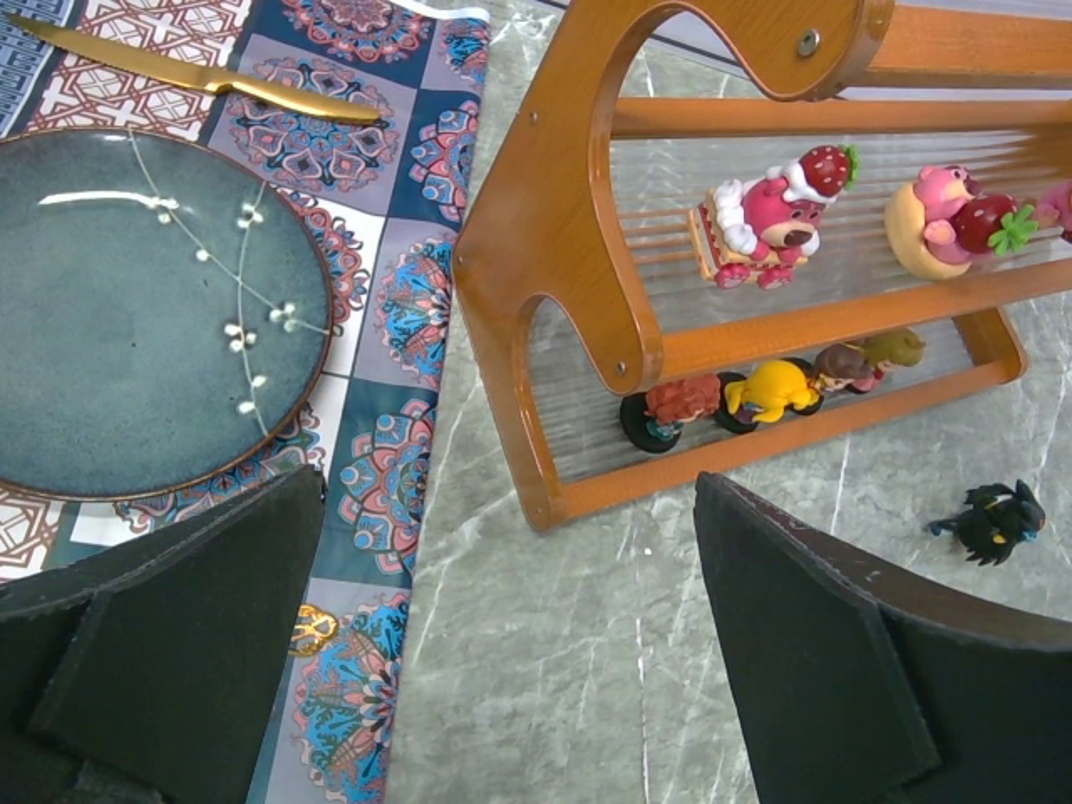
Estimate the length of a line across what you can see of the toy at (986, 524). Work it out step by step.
Actual size ≈ 6.1 cm
Endpoints: (961, 542), (1032, 494)
Apparent size = √((1032 - 961)² + (542 - 494)²) = 86 px
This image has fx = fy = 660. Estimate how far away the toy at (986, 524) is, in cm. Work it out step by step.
Distance = focal length · actual size / apparent size = 660 · 6.1 / 86 = 46.8 cm
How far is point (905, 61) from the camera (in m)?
0.176
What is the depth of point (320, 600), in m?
0.352
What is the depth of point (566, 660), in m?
0.390
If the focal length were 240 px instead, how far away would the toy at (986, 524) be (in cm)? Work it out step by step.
Distance = focal length · actual size / apparent size = 240 · 6.1 / 86 = 17.0 cm
